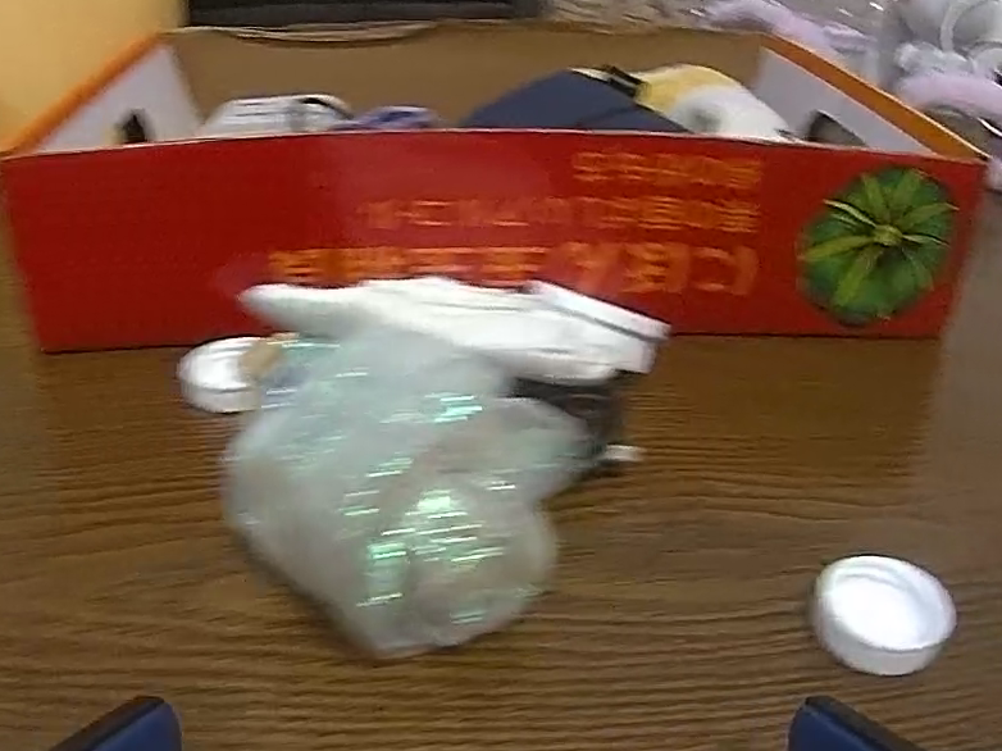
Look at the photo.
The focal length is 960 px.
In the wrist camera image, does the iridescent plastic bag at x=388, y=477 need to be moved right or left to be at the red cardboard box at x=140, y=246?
left

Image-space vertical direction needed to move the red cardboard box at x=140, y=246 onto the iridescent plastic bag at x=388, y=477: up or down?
down

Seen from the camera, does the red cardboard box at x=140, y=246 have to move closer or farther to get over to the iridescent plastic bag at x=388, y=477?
closer

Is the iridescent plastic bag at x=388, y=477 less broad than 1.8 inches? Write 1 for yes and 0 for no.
0

